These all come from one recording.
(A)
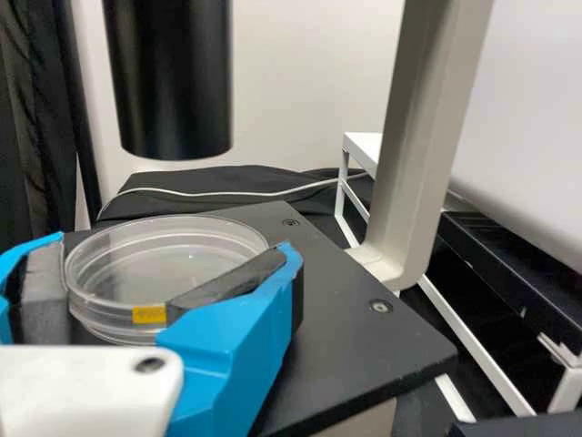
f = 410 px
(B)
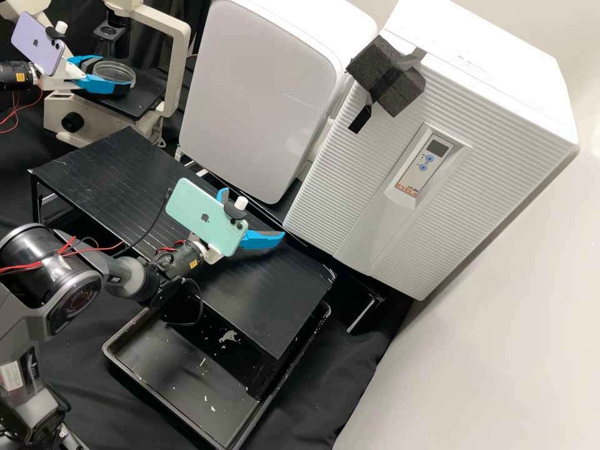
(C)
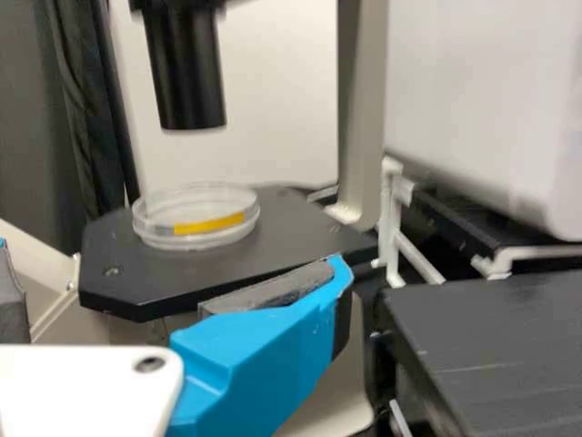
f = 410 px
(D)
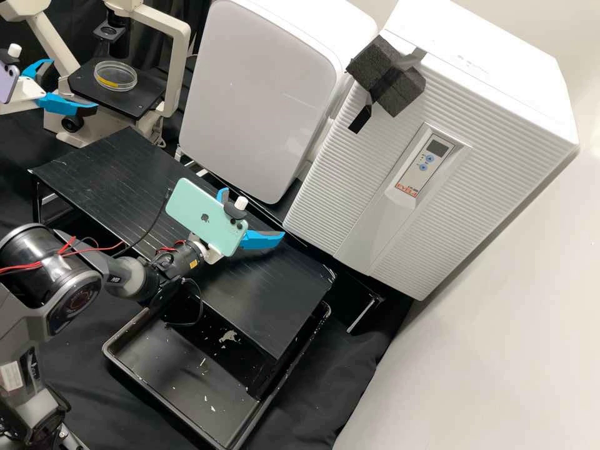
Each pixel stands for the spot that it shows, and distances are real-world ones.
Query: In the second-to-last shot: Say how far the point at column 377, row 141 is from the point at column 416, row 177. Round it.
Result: ~16 centimetres.
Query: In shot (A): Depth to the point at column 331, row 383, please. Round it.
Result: ~16 centimetres.
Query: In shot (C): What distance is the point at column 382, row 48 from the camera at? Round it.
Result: ~30 centimetres.
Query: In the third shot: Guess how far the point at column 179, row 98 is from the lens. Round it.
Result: ~26 centimetres.
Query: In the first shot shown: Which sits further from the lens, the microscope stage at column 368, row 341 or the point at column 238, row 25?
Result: The point at column 238, row 25.
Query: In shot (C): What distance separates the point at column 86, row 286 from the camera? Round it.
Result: ~23 centimetres.
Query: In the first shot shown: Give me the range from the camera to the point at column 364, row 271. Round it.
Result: ~23 centimetres.
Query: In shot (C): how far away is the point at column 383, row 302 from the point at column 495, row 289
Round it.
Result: ~7 centimetres.
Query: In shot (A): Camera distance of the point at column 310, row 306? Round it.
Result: ~20 centimetres.
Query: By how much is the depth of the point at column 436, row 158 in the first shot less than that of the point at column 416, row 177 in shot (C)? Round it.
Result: 25 centimetres.
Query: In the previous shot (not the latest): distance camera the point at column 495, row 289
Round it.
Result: ~24 centimetres.
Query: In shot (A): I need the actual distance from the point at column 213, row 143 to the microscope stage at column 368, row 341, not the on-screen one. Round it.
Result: ~11 centimetres.
